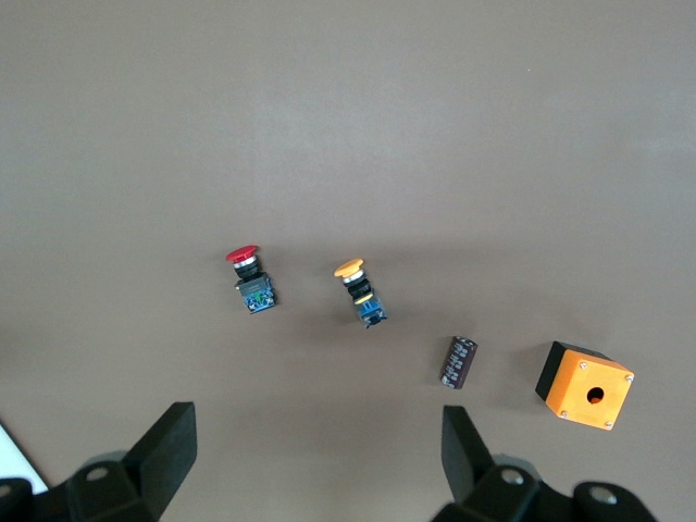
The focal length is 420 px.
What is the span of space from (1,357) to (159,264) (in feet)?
0.821

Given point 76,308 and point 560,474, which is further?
point 560,474

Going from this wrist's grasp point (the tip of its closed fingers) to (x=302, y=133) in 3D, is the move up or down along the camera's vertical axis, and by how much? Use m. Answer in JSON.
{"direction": "up", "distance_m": 0.214}

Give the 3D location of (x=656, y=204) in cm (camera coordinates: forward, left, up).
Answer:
(51.8, -38.0, 7.2)

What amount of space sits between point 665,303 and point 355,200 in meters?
0.425

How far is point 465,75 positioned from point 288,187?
9.71 inches

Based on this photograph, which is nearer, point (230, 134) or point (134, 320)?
point (230, 134)

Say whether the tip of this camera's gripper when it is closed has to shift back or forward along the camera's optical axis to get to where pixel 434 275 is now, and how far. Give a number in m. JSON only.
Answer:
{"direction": "forward", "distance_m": 0.369}

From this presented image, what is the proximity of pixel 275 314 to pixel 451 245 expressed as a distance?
24.0 cm

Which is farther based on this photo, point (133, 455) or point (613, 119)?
point (613, 119)

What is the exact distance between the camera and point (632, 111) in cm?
49.8

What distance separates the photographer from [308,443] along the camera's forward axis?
0.575m

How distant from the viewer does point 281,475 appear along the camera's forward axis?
584mm

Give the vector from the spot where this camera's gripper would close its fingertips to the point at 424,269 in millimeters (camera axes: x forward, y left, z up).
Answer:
(368, -104, 52)

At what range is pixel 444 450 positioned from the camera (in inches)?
5.66

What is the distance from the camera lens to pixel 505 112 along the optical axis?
1.631ft

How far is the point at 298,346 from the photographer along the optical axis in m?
0.549

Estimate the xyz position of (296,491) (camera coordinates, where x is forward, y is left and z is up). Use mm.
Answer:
(589, 77, -322)

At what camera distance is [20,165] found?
504mm

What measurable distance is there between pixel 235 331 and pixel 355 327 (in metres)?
0.155

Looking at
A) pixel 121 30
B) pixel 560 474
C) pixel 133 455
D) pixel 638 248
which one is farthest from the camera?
pixel 560 474

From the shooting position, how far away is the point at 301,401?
56.3 cm

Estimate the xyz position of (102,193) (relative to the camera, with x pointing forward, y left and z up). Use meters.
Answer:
(0.511, 0.303, 0.085)

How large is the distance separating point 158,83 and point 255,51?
120 mm

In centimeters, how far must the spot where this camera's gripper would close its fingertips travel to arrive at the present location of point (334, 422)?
43.5

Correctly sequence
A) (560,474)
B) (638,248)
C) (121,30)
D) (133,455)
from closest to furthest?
(133,455), (121,30), (638,248), (560,474)

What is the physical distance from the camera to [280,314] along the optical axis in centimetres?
54.1
